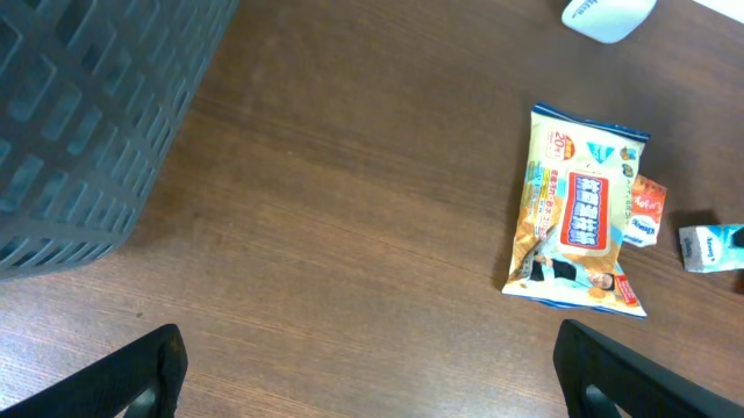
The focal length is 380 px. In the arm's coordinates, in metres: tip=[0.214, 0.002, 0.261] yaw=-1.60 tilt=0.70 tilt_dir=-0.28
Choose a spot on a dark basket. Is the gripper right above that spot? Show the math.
Dark basket: pixel (105, 58)
Where the gripper would land: (310, 305)
Gap right in the picture ≈ -0.116 m
Gap up in the picture ≈ 0.125 m
Picture right, in the arm's axes = (cos(yaw), sin(yaw)) = (cos(-1.60), sin(-1.60)) = (-0.029, -1.000)
Picture up, in the arm's axes = (-sin(yaw), cos(yaw)) = (1.000, -0.029)
Move = gap right · picture right + gap up · picture up = -0.116 · (-0.029, -1.000) + 0.125 · (1.000, -0.029) = (0.128, 0.112) m
New position = tip + move = (0.214, 0.002) + (0.128, 0.112) = (0.342, 0.114) m
Length of the move = √(0.128² + 0.112²) = 0.170 m
Lined up (within 0.02 m)? 0.170 ≥ 0.02, so no
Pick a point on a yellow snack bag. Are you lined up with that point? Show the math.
Yellow snack bag: pixel (566, 274)
Where the gripper would land: (310, 305)
Gap right in the picture ≈ 0.253 m
Gap up in the picture ≈ 0.031 m
Picture right, in the arm's axes = (cos(yaw), sin(yaw)) = (cos(-1.60), sin(-1.60)) = (-0.029, -1.000)
Picture up, in the arm's axes = (-sin(yaw), cos(yaw)) = (1.000, -0.029)
Move = gap right · picture right + gap up · picture up = 0.253 · (-0.029, -1.000) + 0.031 · (1.000, -0.029) = (0.024, -0.254) m
New position = tip + move = (0.214, 0.002) + (0.024, -0.254) = (0.238, -0.252) m
Length of the move = √(0.024² + (-0.254)²) = 0.255 m
Lined up (within 0.02 m)? 0.255 ≥ 0.02, so no
